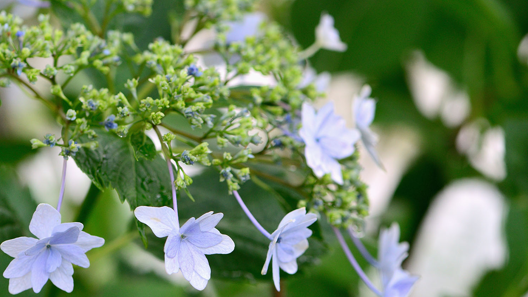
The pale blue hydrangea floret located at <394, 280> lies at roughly 26 centimeters from the camera.
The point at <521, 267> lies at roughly 41 centimeters from the camera.
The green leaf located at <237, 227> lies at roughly 28 centimeters from the camera.
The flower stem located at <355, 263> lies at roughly 27 centimeters from the camera.
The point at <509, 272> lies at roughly 41 centimeters from the camera.
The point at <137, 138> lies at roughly 25 centimeters from the camera.
